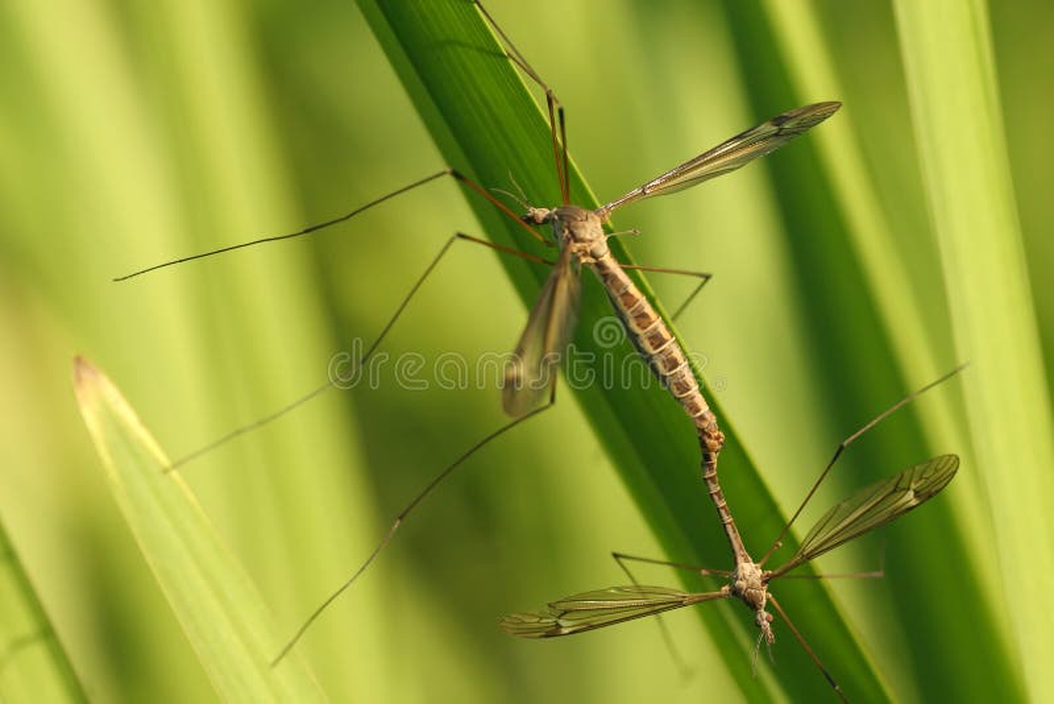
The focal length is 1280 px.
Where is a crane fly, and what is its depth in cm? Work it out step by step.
Pixel: (746, 574)
Edge pixels: (521, 637), (955, 471)
Apparent size = √((955 - 521)² + (637 - 471)²) = 465 px
Real size ≈ 3.5 cm
Depth = focal length × real size / apparent size = 1280 × 3.5 / 465 = 9.6 cm
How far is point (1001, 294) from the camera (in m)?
0.09
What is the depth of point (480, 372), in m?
0.13
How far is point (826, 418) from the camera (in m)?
0.10
